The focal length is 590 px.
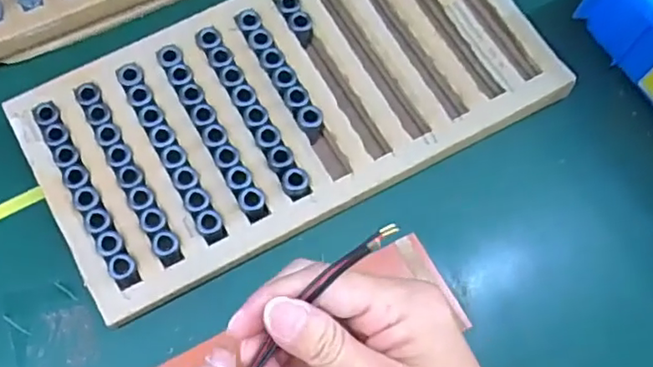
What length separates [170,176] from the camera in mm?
386

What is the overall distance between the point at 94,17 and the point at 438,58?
25.9 cm

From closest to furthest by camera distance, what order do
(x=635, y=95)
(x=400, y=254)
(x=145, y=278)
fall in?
(x=145, y=278) → (x=400, y=254) → (x=635, y=95)

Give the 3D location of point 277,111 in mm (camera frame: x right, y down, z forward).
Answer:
(-37, -50, 419)

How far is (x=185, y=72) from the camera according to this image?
0.413 m

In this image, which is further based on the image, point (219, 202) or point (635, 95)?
point (635, 95)

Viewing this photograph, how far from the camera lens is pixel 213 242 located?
380 mm

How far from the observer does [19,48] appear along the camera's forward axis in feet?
1.409

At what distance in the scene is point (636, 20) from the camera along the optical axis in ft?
1.432

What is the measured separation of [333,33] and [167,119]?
13.6 cm

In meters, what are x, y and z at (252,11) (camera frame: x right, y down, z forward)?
(-0.055, -0.123, 0.434)

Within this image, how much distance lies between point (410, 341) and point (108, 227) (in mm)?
215

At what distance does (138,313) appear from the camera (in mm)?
361

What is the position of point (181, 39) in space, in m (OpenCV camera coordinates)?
(-0.106, -0.103, 0.428)

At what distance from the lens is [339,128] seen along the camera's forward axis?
1.361 ft

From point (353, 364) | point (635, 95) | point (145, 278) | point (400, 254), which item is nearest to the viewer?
point (353, 364)

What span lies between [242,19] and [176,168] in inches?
4.91

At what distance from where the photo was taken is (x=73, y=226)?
372 mm

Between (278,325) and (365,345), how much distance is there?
4.2cm

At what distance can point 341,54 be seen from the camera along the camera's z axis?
1.439 ft

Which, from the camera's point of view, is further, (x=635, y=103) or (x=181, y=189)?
(x=635, y=103)

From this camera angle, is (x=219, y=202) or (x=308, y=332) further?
(x=219, y=202)

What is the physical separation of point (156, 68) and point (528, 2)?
0.301 meters
